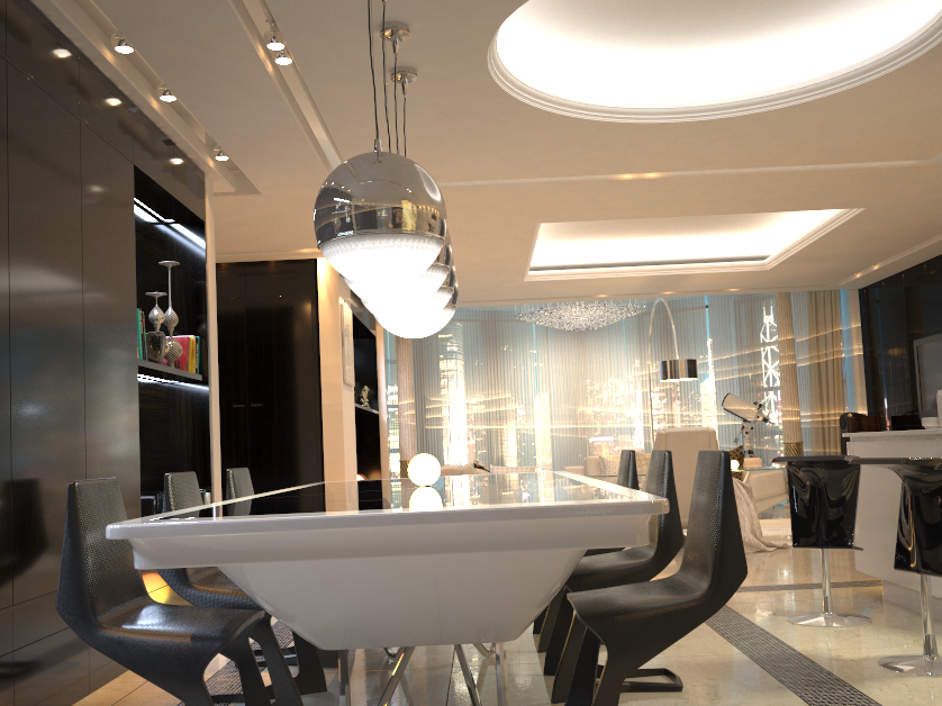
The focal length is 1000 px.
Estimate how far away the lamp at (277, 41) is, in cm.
440.3
